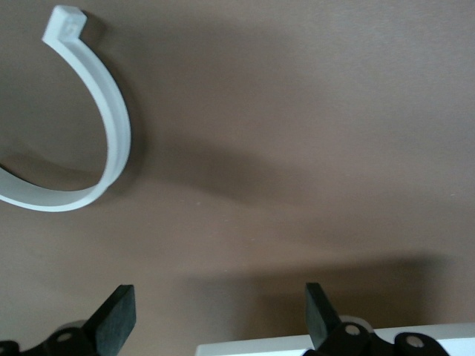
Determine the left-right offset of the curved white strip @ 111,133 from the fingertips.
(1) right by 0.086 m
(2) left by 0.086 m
2
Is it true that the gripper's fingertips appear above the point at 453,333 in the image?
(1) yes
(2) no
1
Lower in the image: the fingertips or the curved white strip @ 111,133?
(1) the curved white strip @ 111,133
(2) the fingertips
2
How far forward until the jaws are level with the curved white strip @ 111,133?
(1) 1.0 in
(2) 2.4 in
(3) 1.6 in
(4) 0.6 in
2
